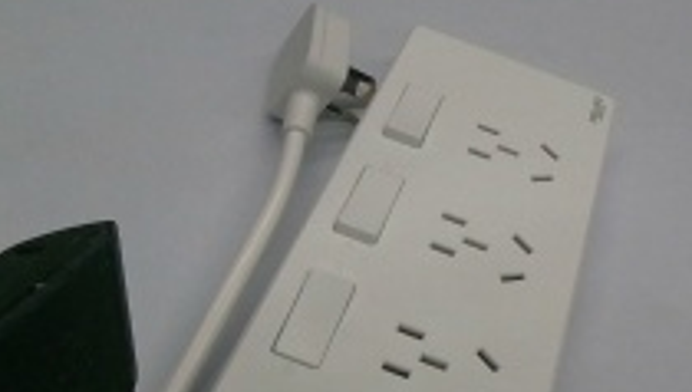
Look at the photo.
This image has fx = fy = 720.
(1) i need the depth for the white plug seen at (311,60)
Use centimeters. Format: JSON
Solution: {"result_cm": 25.1}
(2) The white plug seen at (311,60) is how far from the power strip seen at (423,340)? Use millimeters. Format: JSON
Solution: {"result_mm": 107}
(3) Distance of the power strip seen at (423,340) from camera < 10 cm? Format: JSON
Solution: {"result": false}
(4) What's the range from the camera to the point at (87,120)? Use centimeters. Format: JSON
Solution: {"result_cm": 26.7}
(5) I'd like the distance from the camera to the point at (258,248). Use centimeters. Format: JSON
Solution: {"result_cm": 21.9}
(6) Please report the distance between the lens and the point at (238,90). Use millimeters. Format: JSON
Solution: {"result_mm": 285}
